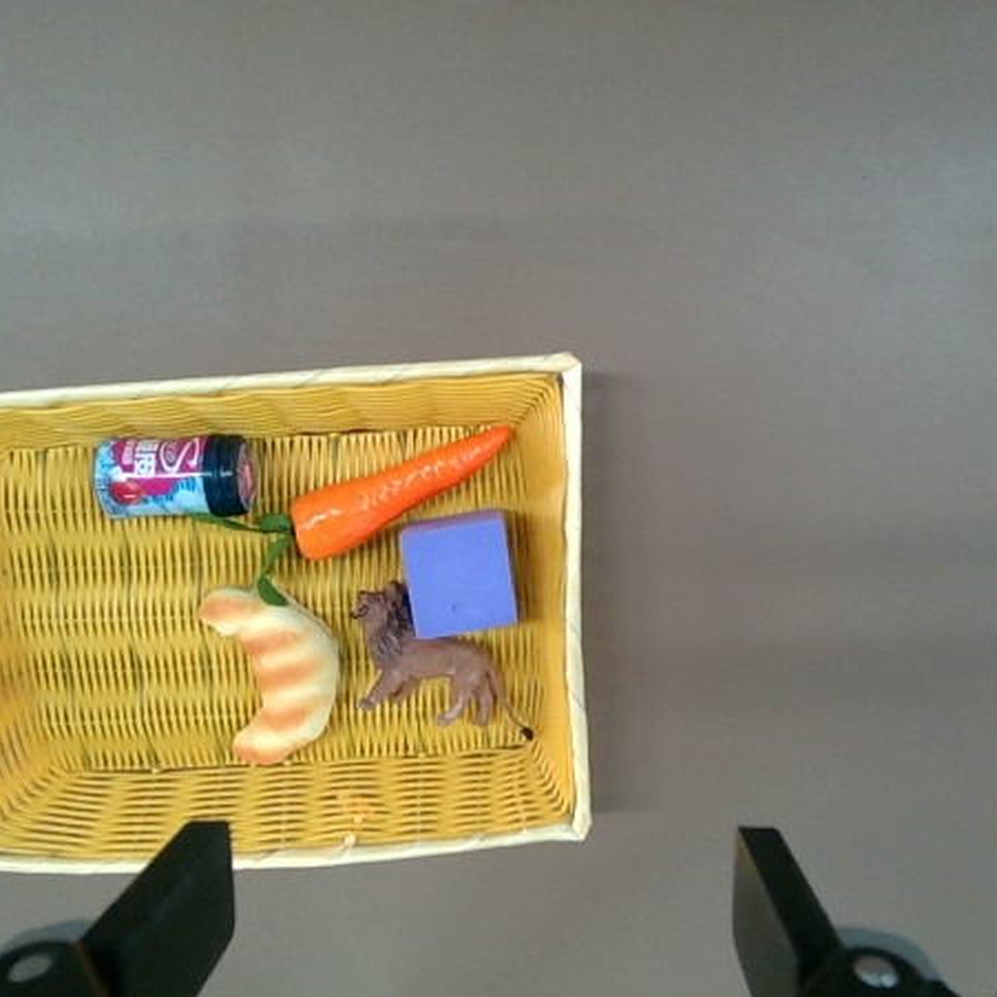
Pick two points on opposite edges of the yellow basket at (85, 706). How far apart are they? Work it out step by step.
Actual size ≈ 29.0 cm
Opposite edges: (216, 380), (252, 865)
Size in the image = sqrt((252 - 216)^2 + (865 - 380)^2) = 486 px
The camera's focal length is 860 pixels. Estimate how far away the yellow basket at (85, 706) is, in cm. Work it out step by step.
Depth = focal length * actual size / size in the image = 860 * 29.0 / 486 = 51.3 cm
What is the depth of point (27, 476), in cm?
52.1
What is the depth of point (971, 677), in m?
0.58
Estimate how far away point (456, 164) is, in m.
0.51
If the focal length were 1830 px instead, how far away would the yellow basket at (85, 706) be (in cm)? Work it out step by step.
Depth = focal length * actual size / size in the image = 1830 * 29.0 / 486 = 109.2 cm
